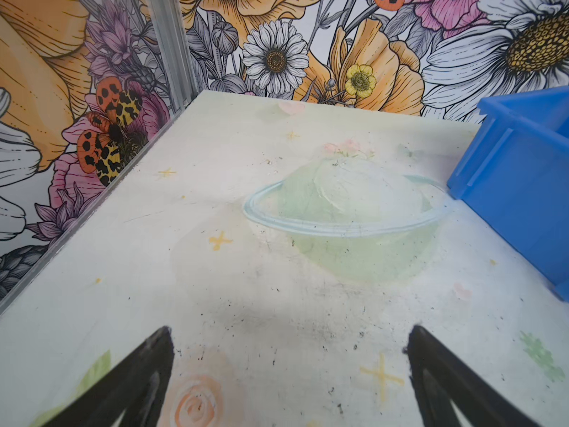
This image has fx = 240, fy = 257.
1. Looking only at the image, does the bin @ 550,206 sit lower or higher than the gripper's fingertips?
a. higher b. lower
a.
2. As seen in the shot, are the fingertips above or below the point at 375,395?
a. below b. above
b.
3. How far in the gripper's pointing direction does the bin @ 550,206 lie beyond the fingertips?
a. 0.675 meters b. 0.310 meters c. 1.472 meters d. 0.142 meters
d.
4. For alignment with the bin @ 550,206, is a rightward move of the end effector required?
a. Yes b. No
a.
